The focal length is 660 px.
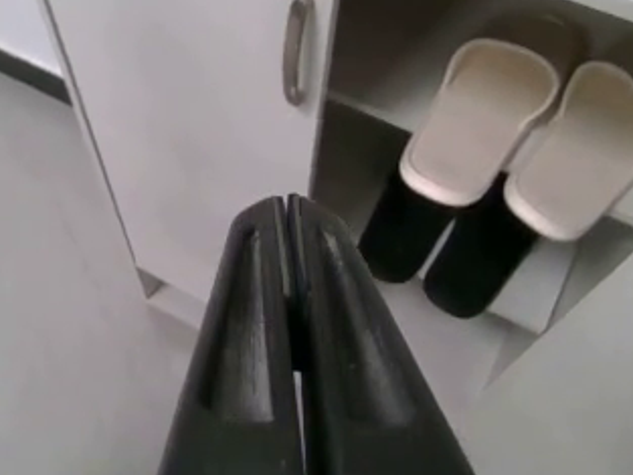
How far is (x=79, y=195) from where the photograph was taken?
137.4cm

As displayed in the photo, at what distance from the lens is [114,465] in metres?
1.114

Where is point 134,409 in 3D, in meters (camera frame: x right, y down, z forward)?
(-0.333, 0.313, 1.163)

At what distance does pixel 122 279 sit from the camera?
128.8cm

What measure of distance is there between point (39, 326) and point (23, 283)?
0.107m

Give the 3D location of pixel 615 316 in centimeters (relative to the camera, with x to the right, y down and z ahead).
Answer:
(22.4, 6.0, 52.7)

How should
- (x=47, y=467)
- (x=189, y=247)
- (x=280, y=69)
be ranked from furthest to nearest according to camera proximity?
(x=47, y=467), (x=189, y=247), (x=280, y=69)

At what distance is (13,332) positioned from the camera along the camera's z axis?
122.6 centimetres

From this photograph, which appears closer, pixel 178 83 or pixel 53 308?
pixel 178 83

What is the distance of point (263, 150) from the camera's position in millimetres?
580

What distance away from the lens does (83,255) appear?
1.317 m

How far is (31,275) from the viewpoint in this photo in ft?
4.238

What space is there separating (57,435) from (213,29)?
0.908 metres

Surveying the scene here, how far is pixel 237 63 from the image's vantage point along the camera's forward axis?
51.2 cm

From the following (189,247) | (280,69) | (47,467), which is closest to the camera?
(280,69)

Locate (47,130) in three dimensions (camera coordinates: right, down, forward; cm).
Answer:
(-59.7, -23.9, 140.5)

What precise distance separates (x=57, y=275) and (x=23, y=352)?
174 millimetres

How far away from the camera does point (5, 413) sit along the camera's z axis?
1146 millimetres

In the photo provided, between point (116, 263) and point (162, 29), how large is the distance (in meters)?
0.870

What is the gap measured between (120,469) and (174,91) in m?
0.791

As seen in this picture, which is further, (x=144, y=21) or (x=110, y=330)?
(x=110, y=330)

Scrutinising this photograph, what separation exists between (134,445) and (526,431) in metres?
0.713
